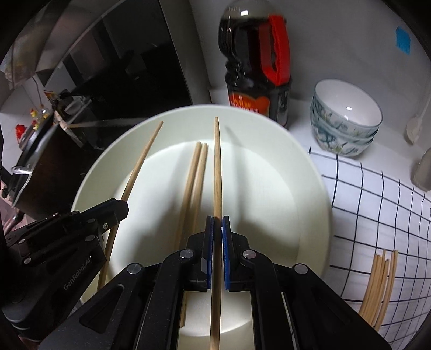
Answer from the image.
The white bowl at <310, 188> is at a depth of 13.9 cm.
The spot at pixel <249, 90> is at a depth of 19.4 cm.
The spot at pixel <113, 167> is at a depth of 22.0 cm.
